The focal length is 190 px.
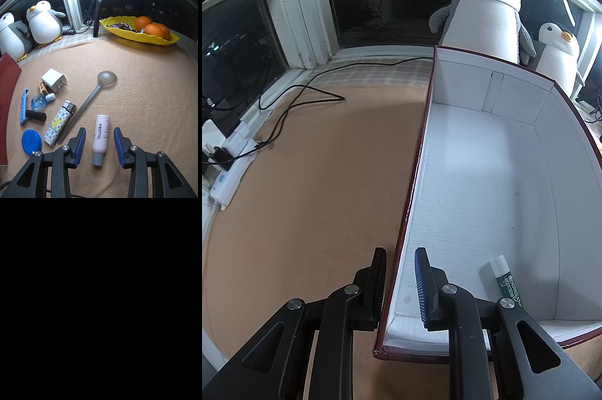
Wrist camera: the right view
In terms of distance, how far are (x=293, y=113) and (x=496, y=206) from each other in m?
0.365

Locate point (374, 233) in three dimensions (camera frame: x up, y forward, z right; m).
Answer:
(-0.033, 0.185, -0.028)

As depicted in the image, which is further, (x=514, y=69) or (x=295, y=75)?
(x=295, y=75)

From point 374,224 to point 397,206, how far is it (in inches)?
1.17

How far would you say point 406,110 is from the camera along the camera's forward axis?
0.268 meters

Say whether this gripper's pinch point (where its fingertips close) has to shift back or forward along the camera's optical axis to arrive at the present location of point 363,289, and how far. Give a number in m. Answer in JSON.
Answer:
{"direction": "back", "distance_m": 0.050}

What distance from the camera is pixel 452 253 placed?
172mm

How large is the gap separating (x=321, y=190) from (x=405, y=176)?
10.0cm

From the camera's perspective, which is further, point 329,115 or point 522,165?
point 329,115

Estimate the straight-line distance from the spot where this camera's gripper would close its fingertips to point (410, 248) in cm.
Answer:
4.7

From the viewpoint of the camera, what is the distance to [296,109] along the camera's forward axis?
296 mm

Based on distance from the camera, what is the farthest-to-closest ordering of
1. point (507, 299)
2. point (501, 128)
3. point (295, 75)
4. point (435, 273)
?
point (295, 75) > point (501, 128) > point (435, 273) > point (507, 299)

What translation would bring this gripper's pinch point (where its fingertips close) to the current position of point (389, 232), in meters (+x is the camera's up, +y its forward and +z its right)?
(0.006, 0.055, -0.011)

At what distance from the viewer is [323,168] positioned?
0.736ft

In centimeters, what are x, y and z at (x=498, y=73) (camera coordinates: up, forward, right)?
(17.6, 19.4, 13.4)

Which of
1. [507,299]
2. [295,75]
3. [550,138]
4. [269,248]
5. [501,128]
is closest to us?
[507,299]

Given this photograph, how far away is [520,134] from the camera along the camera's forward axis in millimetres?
243

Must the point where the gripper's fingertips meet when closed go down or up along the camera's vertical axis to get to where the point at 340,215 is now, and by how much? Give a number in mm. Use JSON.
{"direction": "up", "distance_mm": 21}

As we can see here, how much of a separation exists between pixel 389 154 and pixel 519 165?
17.3cm

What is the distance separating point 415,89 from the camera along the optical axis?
29.9 centimetres

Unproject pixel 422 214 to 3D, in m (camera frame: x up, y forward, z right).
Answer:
(-0.015, 0.190, 0.021)

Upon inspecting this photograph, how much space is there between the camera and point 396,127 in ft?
0.823

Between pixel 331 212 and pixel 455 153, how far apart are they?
16.3 centimetres

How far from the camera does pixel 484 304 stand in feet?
0.229

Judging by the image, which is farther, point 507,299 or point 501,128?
point 501,128

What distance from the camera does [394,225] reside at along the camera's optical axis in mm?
188

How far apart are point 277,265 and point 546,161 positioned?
0.380 metres
